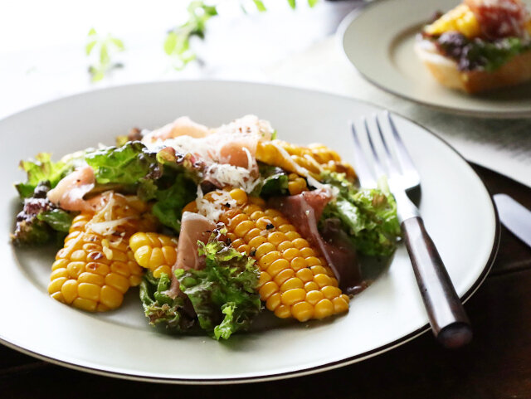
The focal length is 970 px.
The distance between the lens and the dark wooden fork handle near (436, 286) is 17.4 inches.
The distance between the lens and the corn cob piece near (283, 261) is 19.6 inches.
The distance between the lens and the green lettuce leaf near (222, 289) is 19.3 inches.
